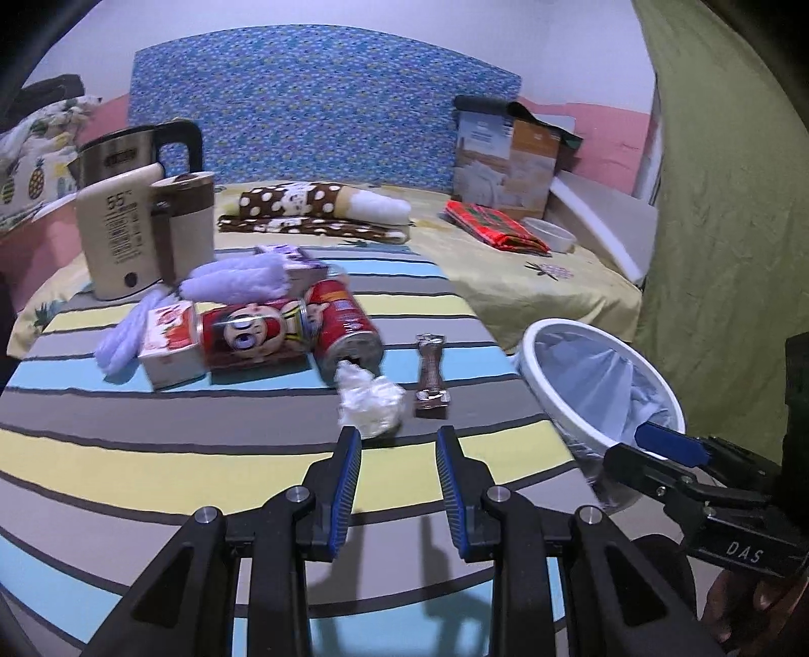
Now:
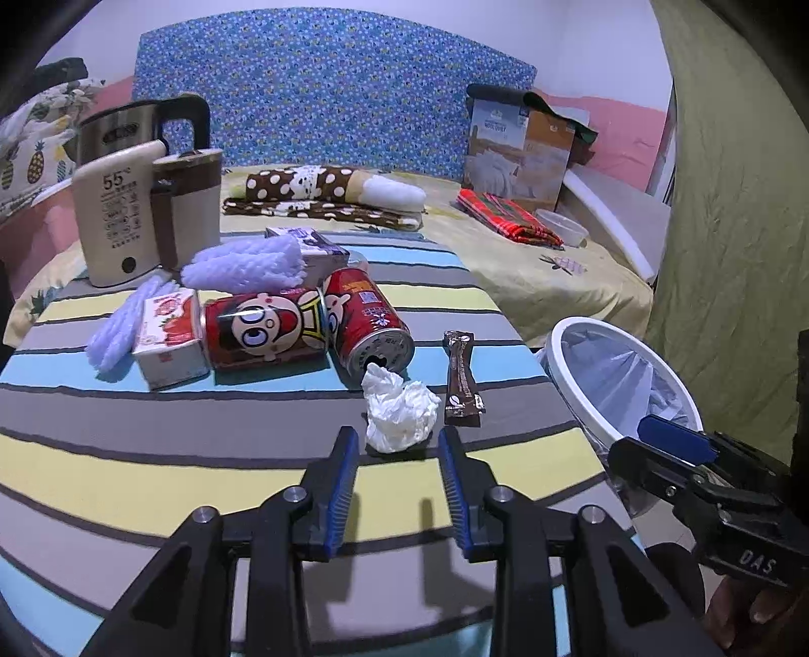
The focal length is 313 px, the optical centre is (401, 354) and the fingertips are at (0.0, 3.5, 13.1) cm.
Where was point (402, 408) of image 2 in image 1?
[368, 398]
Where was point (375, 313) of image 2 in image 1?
[348, 318]
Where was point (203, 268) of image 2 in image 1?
[199, 283]
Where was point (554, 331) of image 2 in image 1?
[527, 332]
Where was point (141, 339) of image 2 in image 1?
[145, 345]
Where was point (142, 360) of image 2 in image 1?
[146, 362]
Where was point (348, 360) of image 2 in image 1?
[324, 360]
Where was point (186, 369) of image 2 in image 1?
[185, 370]
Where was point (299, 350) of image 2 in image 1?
[285, 353]
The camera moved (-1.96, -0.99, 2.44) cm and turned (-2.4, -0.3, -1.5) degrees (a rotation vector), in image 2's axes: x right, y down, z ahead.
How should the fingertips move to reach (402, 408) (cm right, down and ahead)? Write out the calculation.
Same point in image 1: (368, 398)
Lens distortion: small
Without the rotation = (368, 398) rotated by (2.4, 0.3, 1.5) degrees = (369, 384)
Parallax in x = 369 - 402 = -33 px
Pixels from centre = 369 - 401 = -32 px
Depth = (focal length * move right - pixels from centre * move ahead) / parallax = (313 * (-1.96) - (-32) * 2.44) / (-33) = (-613.48 - (-78.08)) / (-33) = -535.4 / (-33) = 16.2 cm
Right of the camera = (x - centre x) * depth / focal length = (402 - 401) * 16.2 / 313 = 0.1 cm
Down from the camera = (y - centre y) * depth / focal length = (408 - 354) * 16.2 / 313 = 2.8 cm
Offset = (right, down, depth) - fingertips = (0.1, 2.8, 16.2) - (0.0, 3.5, 13.1) = (0.1, -0.7, 3.1) cm
Between the fingers? no
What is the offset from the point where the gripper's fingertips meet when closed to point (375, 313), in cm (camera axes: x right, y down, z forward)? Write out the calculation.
Same point in image 1: (348, 318)
Lens distortion: small
Without the rotation = (348, 318) rotated by (2.4, 0.3, 1.5) degrees = (351, 303)
Parallax in x = 351 - 375 = -24 px
Pixels from centre = 351 - 401 = -50 px
Depth = (focal length * move right - pixels from centre * move ahead) / parallax = (313 * (-1.96) - (-50) * 2.44) / (-24) = (-613.48 - (-122)) / (-24) = -491.48 / (-24) = 20.5 cm
Right of the camera = (x - centre x) * depth / focal length = (375 - 401) * 20.5 / 313 = -1.7 cm
Down from the camera = (y - centre y) * depth / focal length = (313 - 354) * 20.5 / 313 = -2.7 cm
Offset = (right, down, depth) - fingertips = (-1.7, -2.7, 20.5) - (0.0, 3.5, 13.1) = (-1.7, -6.2, 7.4) cm
Between the fingers? no
